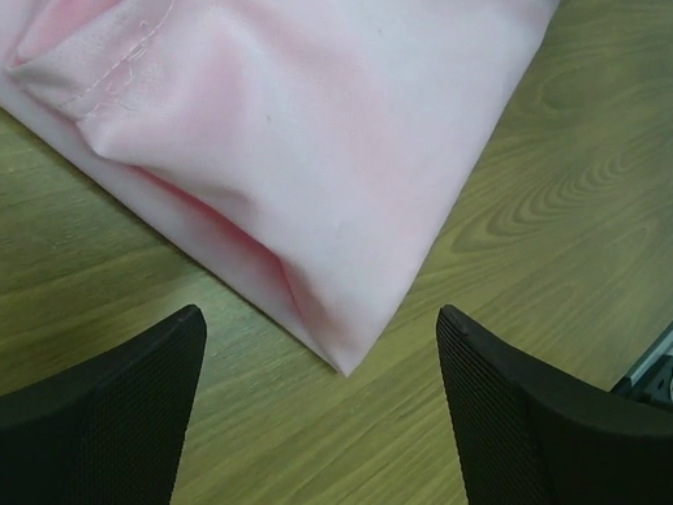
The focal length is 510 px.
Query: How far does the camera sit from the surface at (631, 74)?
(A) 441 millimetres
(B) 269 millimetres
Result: A
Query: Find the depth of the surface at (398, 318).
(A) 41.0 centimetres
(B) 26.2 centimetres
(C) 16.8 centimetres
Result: B
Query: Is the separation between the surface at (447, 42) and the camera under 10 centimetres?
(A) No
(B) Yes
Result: A
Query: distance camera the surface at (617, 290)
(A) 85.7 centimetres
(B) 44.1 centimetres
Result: B
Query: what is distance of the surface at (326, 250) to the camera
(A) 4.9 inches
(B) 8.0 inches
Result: B
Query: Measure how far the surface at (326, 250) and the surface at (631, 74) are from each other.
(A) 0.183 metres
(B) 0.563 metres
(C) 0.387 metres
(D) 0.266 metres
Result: C
